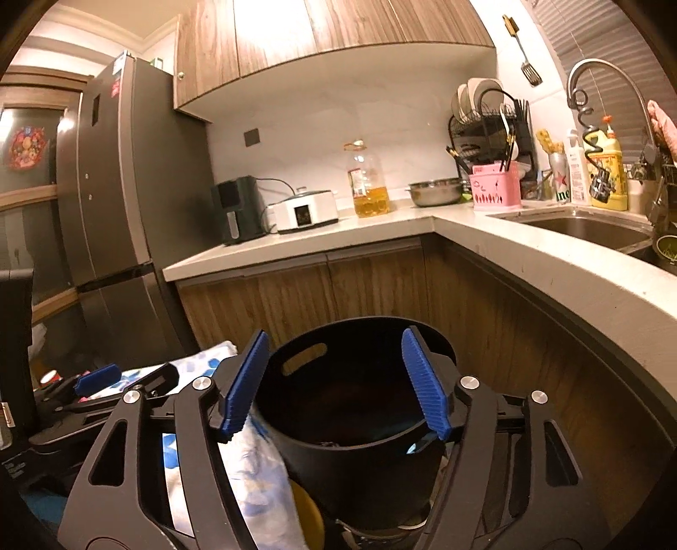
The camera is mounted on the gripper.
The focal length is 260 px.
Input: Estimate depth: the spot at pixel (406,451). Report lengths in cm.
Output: About 16.5 centimeters from the camera.
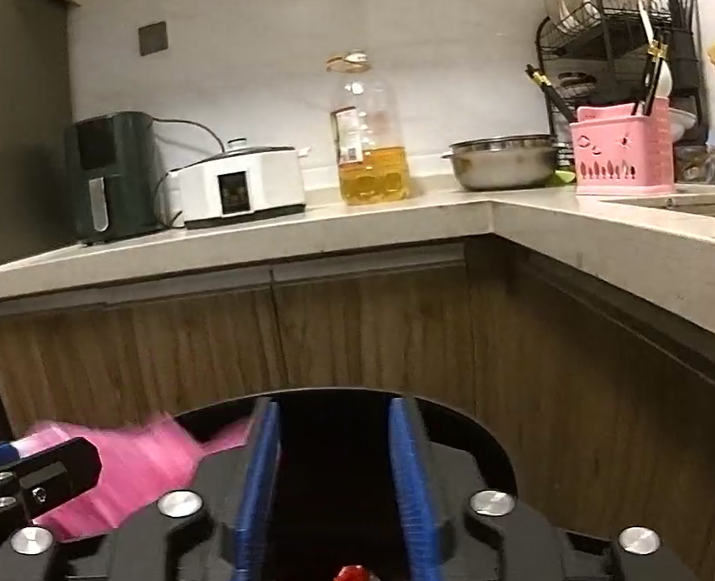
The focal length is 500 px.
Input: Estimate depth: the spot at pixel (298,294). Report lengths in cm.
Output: About 73.9 centimeters from the camera.
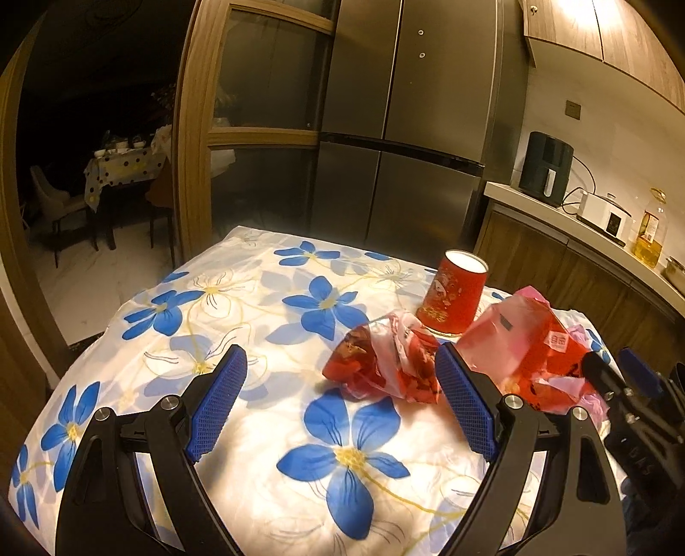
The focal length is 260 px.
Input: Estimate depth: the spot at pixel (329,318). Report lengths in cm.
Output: About 27.7 centimeters from the camera.
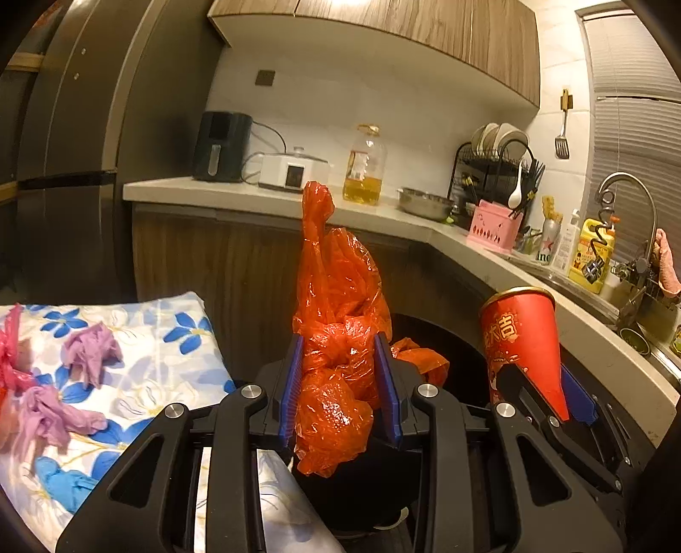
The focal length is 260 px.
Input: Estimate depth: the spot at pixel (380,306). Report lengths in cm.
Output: About 14.6 centimeters from the camera.
